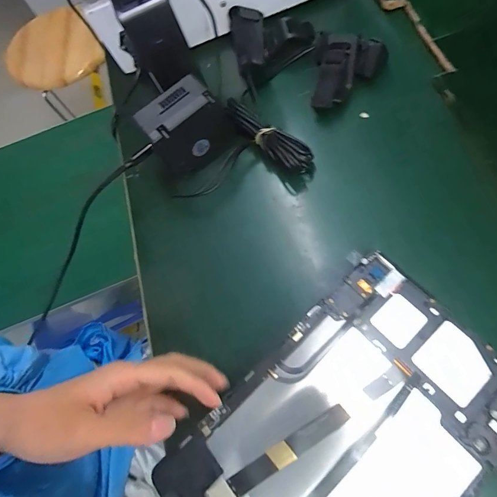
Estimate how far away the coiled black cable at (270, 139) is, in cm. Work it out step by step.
Edges: (229, 98), (306, 182)
Actual size ≈ 12.0 cm
Size in the image = √((306 − 229)² + (182 − 98)²) = 114 px
Focal length ≈ 350 px
Distance = focal length × actual size / size in the image = 350 × 12.0 / 114 = 36.8 cm
